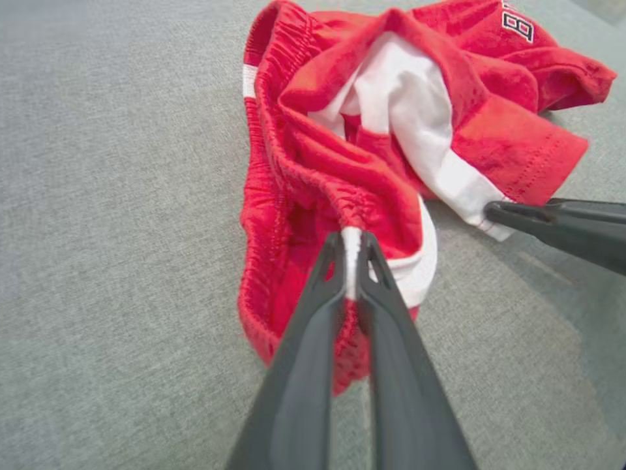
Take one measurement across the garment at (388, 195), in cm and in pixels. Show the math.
Physical span ≈ 14.5 cm
Edges: (244, 193), (547, 198)
Apparent span = √((547 - 244)² + (198 - 193)²) = 303 px
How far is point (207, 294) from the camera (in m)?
0.135
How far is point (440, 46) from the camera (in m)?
0.120
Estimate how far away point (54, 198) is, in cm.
14.3
